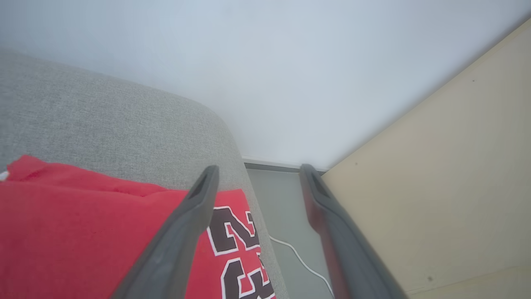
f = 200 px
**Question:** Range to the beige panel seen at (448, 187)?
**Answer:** 25.7in.

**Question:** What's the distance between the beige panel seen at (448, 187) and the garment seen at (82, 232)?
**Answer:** 35.1in.

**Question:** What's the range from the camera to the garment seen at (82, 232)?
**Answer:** 4.5in.

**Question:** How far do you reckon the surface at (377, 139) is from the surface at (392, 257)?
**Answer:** 18.5in.

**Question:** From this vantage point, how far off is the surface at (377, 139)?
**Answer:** 33.5in.

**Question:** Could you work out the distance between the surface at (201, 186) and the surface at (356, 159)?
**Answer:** 36.7in.

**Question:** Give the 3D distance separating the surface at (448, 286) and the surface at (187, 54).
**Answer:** 39.0in.

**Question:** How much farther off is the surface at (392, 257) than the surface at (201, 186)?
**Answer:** 26.5in.

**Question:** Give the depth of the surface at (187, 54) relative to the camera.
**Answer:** 14.9in.

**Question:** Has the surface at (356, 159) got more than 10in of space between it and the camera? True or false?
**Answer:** True.

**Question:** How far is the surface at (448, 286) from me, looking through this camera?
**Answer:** 24.7in.

